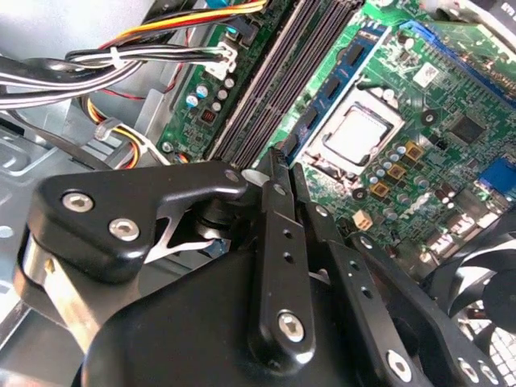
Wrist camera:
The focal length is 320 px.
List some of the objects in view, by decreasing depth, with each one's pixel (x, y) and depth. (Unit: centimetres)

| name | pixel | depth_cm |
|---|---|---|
| green computer motherboard | [423, 194] | 25.5 |
| multicolored wire bundle | [140, 144] | 22.2 |
| black computer fan | [491, 296] | 18.8 |
| white power connector | [220, 70] | 18.5 |

